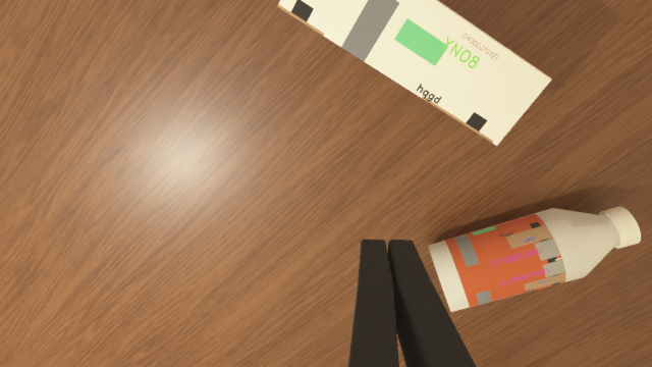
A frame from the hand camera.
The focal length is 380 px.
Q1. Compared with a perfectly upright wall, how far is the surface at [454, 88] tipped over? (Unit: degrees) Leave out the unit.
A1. 90

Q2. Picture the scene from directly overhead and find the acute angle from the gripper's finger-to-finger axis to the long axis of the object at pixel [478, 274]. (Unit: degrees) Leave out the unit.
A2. 23

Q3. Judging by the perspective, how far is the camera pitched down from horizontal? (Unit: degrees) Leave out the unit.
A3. 66

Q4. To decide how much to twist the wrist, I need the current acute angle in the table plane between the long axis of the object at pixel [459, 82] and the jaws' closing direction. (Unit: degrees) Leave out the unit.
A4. 30

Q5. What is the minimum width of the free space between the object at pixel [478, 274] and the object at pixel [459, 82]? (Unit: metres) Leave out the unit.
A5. 0.083

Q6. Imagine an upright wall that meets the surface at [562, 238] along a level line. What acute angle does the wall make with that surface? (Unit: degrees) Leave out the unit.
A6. 44

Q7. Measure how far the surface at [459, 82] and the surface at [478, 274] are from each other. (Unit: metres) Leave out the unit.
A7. 0.149

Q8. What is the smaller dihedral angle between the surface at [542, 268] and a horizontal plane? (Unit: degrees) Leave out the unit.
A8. 10

